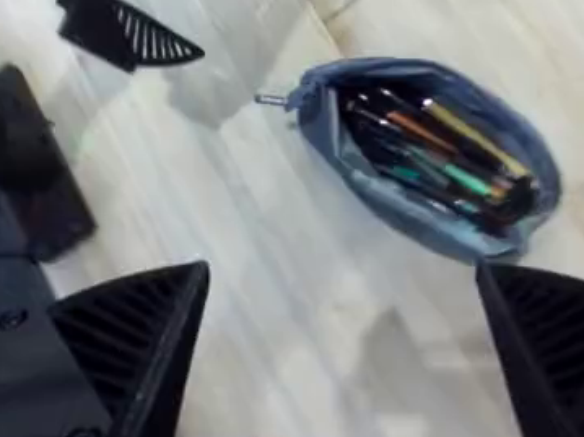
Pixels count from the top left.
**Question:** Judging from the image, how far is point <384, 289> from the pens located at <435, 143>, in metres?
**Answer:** 0.133 metres

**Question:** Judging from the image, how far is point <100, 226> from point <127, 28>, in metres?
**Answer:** 0.230 metres

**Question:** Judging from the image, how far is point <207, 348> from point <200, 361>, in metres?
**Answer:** 0.014 metres

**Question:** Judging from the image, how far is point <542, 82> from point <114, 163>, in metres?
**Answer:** 0.405 metres

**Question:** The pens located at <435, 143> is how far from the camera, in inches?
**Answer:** 18.8 inches

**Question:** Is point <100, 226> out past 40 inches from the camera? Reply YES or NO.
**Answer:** NO

